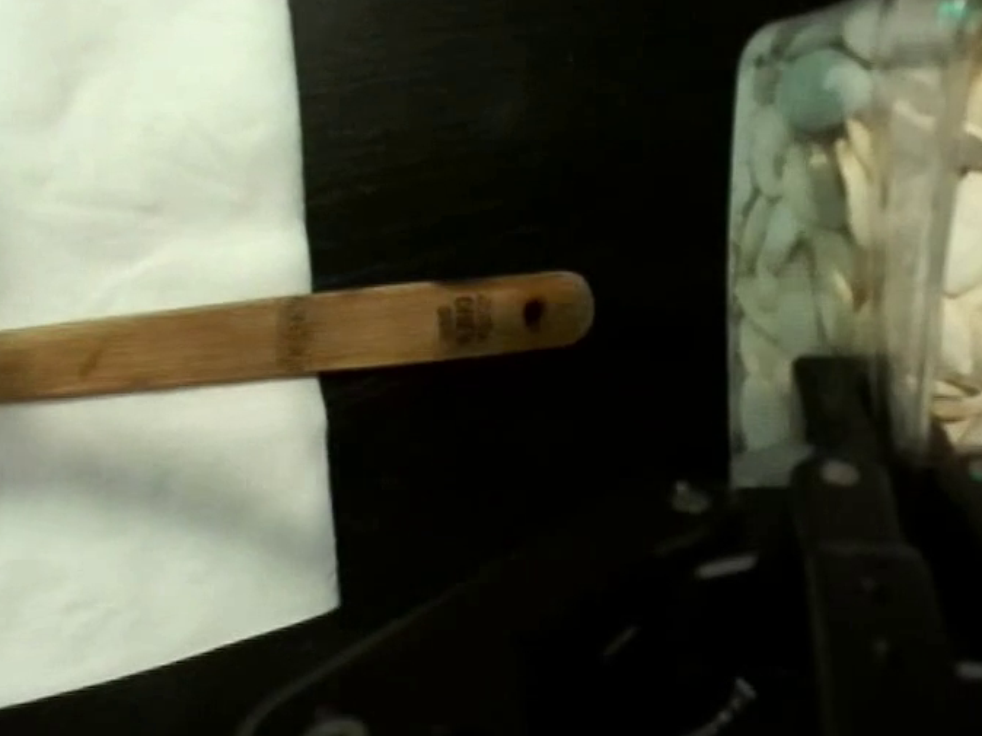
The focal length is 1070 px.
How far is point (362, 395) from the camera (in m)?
0.289
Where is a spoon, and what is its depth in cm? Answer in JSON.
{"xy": [367, 338], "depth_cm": 28.4}
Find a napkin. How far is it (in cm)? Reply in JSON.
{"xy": [18, 185], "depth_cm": 24.1}
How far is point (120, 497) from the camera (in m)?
0.259
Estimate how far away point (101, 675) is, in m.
0.260
